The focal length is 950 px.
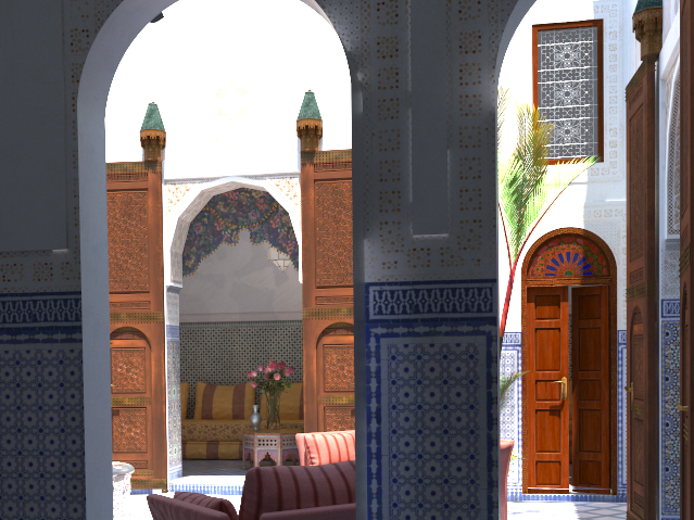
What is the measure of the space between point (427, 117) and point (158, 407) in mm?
5298

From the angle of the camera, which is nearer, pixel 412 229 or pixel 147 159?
pixel 412 229

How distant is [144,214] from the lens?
23.8 feet

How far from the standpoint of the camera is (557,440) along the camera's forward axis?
6.62m

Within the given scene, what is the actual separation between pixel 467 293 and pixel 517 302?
4627 mm

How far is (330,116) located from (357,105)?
4944 millimetres

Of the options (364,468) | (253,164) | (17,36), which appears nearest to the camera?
(364,468)

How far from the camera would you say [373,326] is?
2240mm

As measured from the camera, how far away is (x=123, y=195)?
7291 mm

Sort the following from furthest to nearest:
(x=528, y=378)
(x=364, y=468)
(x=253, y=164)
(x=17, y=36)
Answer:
(x=253, y=164) > (x=528, y=378) > (x=17, y=36) > (x=364, y=468)

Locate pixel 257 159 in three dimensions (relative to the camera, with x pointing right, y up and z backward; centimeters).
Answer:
(-66, 73, -719)

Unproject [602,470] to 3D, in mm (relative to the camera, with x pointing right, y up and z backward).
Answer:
(1788, -1470, -6556)

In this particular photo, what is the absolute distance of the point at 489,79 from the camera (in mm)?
2246

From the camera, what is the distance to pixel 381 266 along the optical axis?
2.25m

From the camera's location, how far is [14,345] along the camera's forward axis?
241 centimetres

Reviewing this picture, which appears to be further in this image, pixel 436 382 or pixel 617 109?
pixel 617 109

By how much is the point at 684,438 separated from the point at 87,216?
8.18 feet

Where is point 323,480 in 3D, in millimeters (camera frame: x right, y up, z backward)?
(-77, -714, -3029)

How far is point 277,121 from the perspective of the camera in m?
7.20

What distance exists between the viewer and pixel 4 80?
2475 millimetres

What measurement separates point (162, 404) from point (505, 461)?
2.96 m

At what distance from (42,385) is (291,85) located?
509cm

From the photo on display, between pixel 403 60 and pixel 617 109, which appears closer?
pixel 403 60
